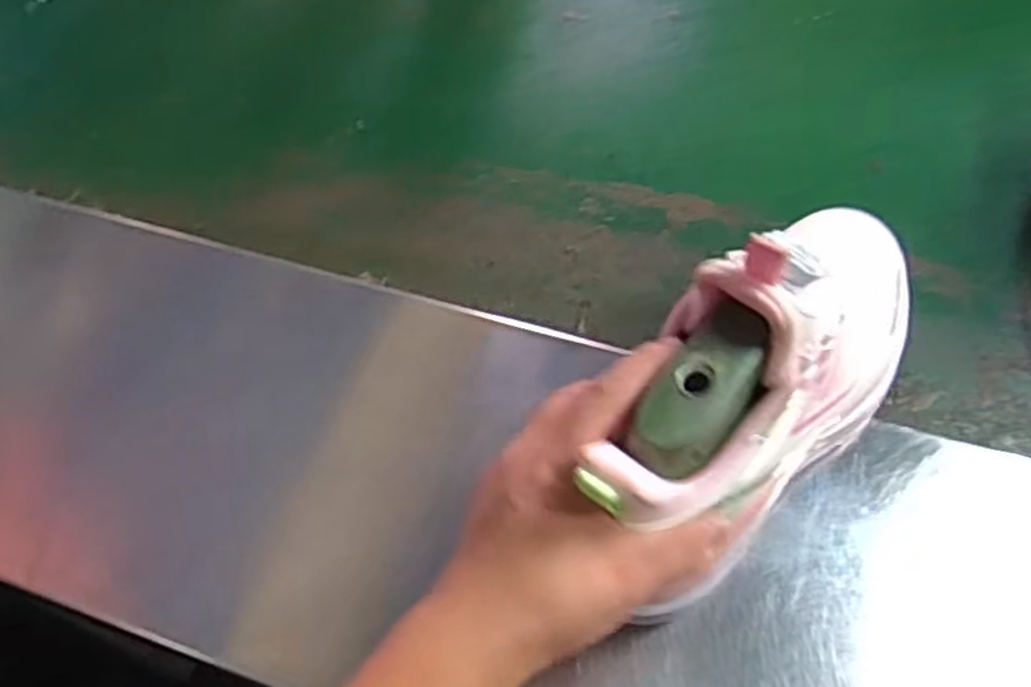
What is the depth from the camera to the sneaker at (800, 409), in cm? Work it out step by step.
Edges: (886, 225), (610, 516)
Real size across the view ≈ 18.8 cm
Apparent size = √((886 - 610)² + (516 - 225)²) = 401 px
Focal length ≈ 840 px
Depth = focal length × real size / apparent size = 840 × 18.8 / 401 = 39.4 cm
